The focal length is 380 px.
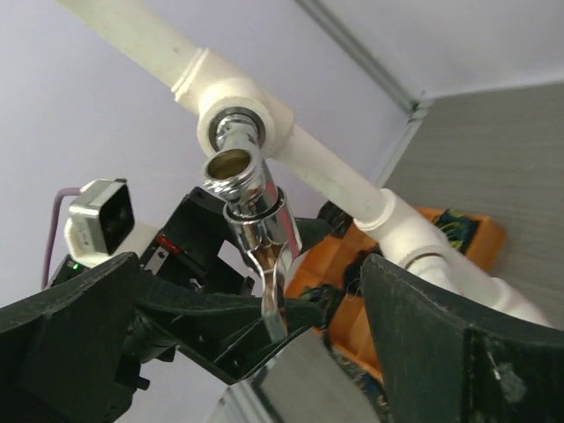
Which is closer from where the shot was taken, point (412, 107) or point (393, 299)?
point (393, 299)

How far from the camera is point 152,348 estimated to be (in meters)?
0.314

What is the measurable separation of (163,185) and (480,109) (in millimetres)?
597

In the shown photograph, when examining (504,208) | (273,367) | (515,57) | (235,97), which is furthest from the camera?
(273,367)

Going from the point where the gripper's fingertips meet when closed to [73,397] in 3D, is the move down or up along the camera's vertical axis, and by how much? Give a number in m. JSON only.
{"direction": "down", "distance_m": 0.028}

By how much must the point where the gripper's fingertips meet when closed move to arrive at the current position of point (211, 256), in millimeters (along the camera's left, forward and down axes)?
(44, 162, 17)

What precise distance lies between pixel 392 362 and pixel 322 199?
73.8cm

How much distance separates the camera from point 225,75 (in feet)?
0.637

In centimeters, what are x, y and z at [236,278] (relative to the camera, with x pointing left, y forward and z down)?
(4.1, 33.5, 6.0)

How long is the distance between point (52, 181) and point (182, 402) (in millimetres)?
527

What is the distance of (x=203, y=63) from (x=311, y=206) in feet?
2.181

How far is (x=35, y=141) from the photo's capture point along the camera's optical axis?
604 millimetres

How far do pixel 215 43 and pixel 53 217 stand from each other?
0.423 metres

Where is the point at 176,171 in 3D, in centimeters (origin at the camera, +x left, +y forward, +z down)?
(20.1, 71.5, -7.6)

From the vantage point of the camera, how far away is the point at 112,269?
12.1 cm

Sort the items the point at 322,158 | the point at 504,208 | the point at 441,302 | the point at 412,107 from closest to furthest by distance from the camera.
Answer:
the point at 441,302 → the point at 322,158 → the point at 504,208 → the point at 412,107

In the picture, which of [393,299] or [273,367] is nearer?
[393,299]

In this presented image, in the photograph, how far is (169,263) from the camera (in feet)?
0.949

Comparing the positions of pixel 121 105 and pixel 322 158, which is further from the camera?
pixel 121 105

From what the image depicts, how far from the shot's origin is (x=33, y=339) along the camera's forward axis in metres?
0.076

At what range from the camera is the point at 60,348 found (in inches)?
3.42

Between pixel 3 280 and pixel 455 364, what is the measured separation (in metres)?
0.743

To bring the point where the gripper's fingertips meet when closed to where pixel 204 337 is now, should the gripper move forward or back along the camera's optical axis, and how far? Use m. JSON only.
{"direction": "forward", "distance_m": 0.094}

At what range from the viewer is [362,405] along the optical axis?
567 mm

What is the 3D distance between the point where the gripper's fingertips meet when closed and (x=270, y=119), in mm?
78

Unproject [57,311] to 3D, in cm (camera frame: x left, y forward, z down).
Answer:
(5.3, 8.6, 2.4)

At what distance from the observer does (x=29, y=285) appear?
630 millimetres
